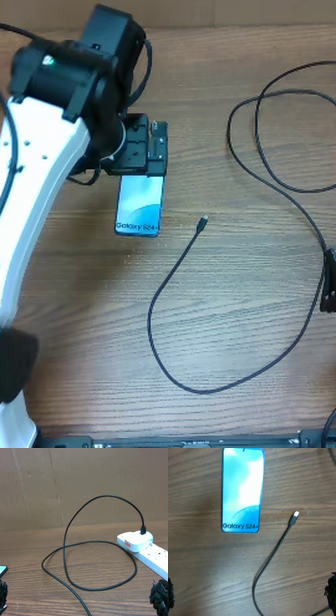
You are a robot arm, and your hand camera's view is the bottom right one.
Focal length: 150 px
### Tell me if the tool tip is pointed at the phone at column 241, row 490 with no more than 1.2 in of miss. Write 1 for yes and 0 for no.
1

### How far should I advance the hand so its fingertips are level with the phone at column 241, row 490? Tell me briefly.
8.7 in or so.

